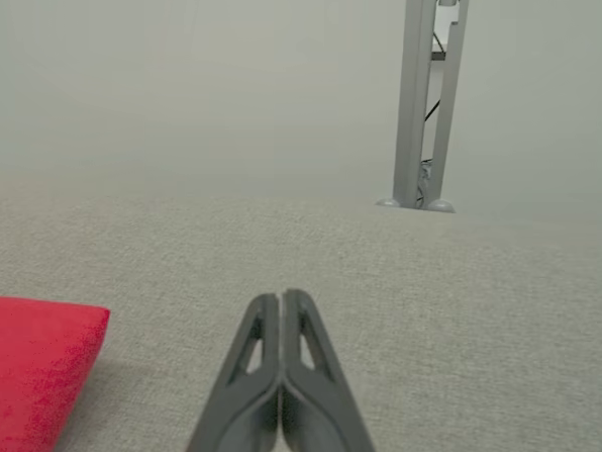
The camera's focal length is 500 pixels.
quick q: point x=491, y=374 farther from cam than point x=528, y=21? Write 1 for yes and 0 for no. -> 0
Looking at this photo, what's the depth of point x=492, y=121? Use a full sentence. -> From the viewpoint of this photo, point x=492, y=121 is 25.9 in away.
Which one is closer to the lens, point x=448, y=22 or point x=306, y=424, in this image? Use a full sentence. -> In the comparison between point x=448, y=22 and point x=306, y=424, the closer to the camera is point x=306, y=424.
Checking: how far is point x=408, y=267 from my camera right now? Use a full sentence. -> The depth of point x=408, y=267 is 12.9 in.
Give me the range from the camera to point x=534, y=448. Use a full sentence. -> The z-distance from the camera to point x=534, y=448 is 8.2 in.
How far is point x=408, y=267 to point x=528, y=21? Use a full sentence. -> Between point x=408, y=267 and point x=528, y=21, the distance is 16.6 in.
